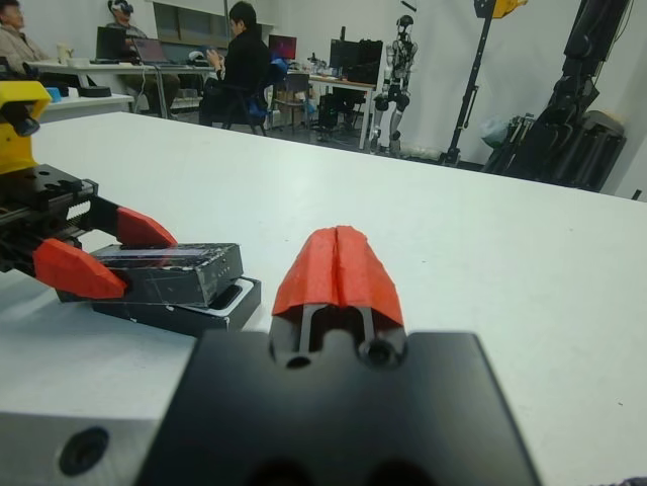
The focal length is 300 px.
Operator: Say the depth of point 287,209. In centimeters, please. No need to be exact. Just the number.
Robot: 38
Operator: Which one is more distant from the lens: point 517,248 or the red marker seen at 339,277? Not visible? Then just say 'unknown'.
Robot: unknown
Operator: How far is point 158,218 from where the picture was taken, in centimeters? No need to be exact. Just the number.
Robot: 33
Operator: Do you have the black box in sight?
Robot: yes
